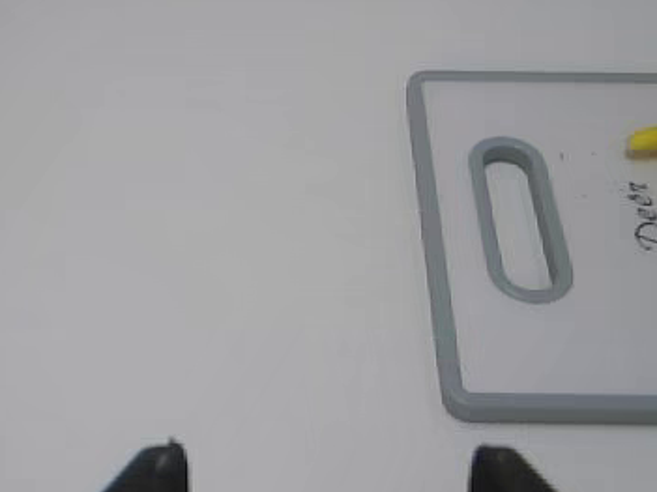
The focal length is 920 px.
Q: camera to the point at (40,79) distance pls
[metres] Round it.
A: roughly 0.53 metres
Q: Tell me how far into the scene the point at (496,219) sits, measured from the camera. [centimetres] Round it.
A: roughly 47 centimetres
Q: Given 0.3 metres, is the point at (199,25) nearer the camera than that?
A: no
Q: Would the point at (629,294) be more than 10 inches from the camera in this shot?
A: yes
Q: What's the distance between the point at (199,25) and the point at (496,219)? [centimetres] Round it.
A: roughly 23 centimetres
